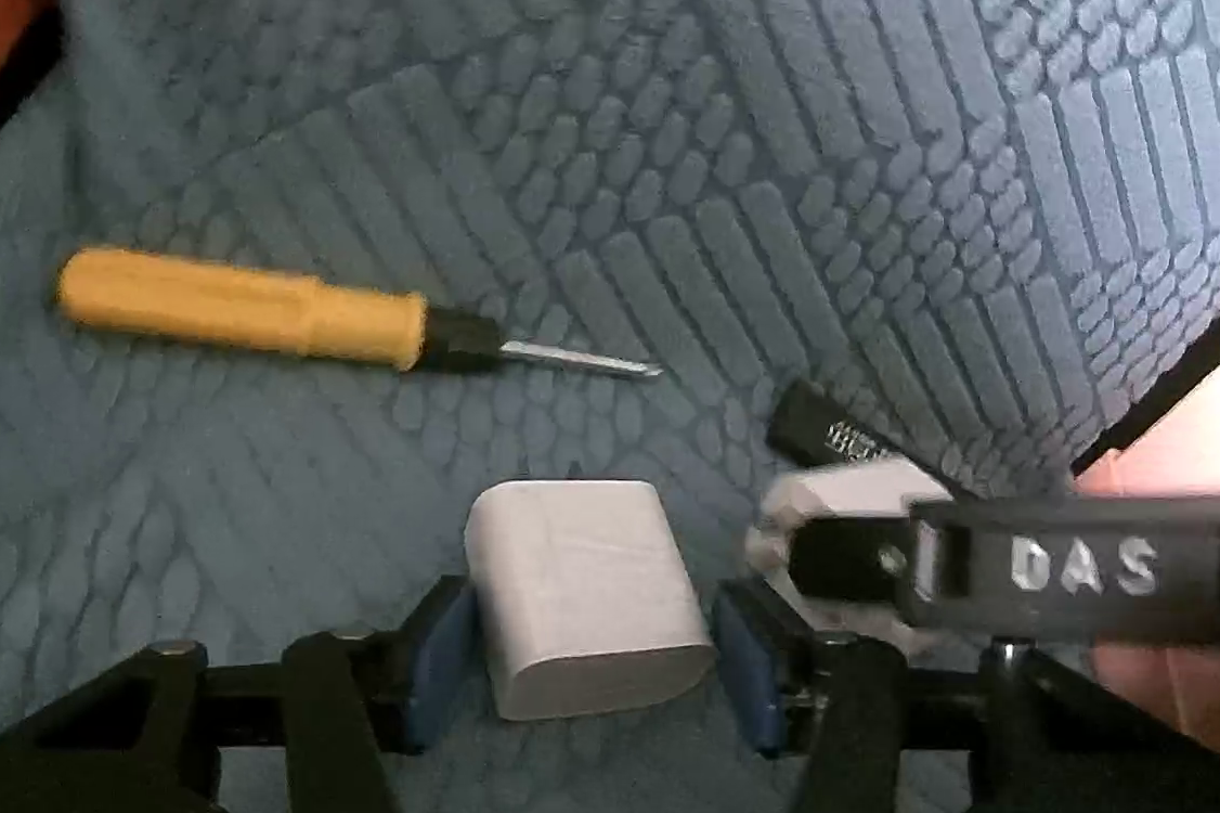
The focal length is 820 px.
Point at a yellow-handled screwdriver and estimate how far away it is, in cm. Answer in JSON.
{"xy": [112, 288], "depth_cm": 15.8}
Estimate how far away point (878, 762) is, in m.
0.07
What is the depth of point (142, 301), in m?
0.16
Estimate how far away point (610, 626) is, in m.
0.14
